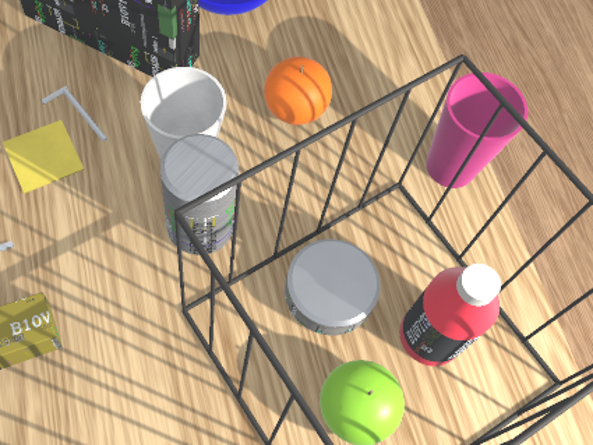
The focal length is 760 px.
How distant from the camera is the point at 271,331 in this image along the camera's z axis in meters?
0.705

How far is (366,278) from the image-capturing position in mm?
700

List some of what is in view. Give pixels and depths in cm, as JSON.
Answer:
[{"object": "bottle", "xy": [451, 314], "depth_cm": 61.2}]

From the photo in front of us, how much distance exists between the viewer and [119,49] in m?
0.792

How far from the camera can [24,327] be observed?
643 millimetres

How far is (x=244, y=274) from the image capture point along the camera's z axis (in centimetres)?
72.0

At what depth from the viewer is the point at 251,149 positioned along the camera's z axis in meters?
0.784

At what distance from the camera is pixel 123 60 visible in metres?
0.807

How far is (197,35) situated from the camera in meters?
0.789

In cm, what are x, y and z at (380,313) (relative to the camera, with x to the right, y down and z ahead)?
(7.8, 8.5, 72.5)

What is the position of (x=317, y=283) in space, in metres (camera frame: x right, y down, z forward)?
(0.018, 0.055, 0.692)
